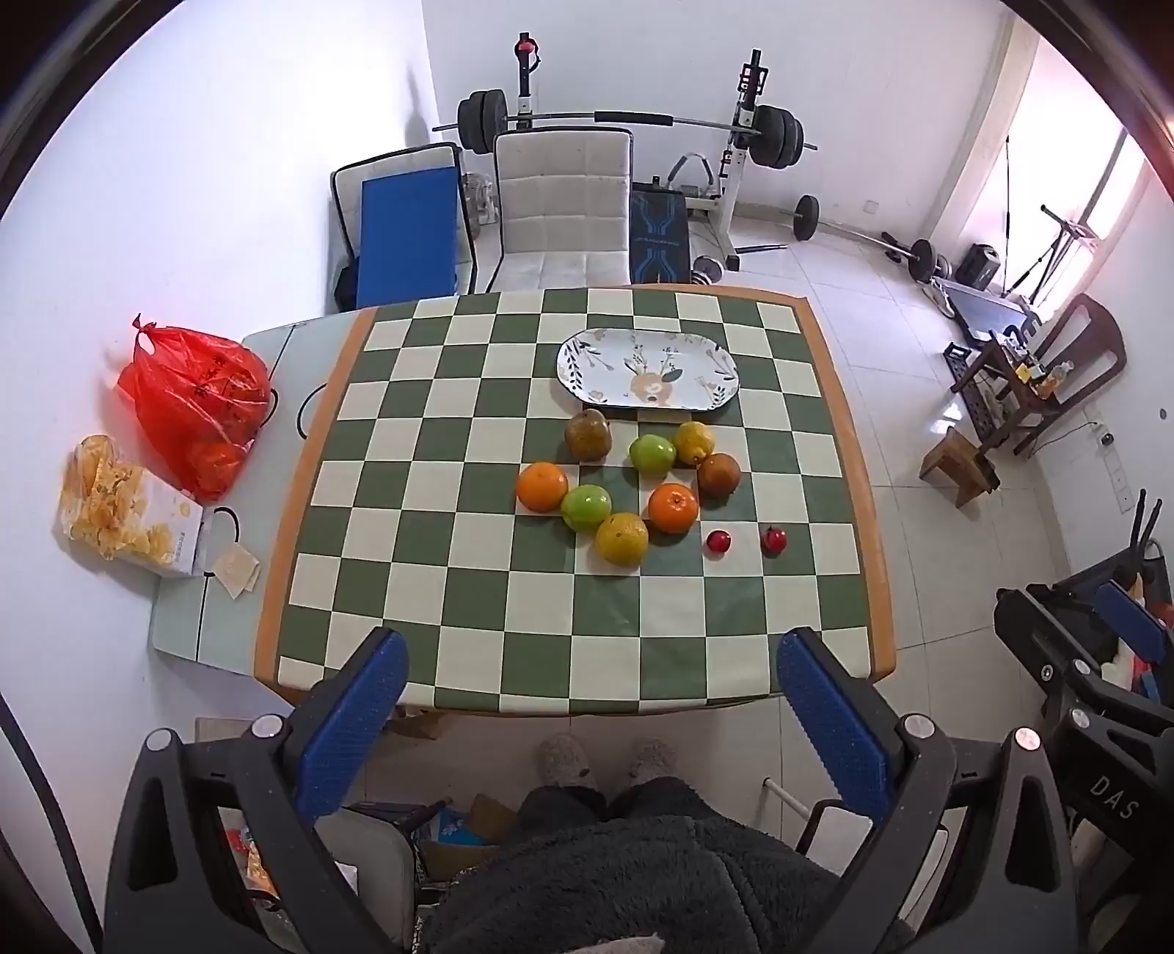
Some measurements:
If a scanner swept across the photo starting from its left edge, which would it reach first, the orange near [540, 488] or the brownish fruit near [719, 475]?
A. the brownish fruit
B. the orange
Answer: B
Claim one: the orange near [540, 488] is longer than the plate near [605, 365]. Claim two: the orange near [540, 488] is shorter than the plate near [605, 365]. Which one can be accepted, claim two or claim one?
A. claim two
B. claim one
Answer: A
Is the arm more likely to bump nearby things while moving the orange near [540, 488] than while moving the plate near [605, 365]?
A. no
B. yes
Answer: A
